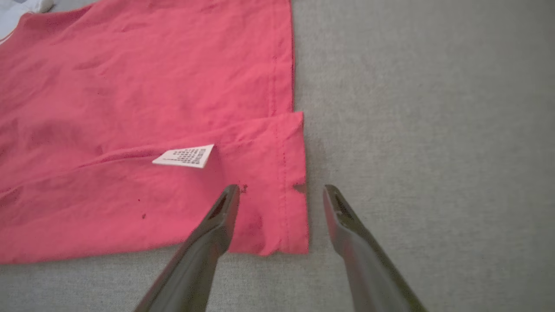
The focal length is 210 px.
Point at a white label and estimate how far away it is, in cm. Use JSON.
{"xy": [189, 157], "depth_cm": 13.0}
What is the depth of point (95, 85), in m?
0.168
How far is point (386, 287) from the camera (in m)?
0.060
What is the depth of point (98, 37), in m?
0.190
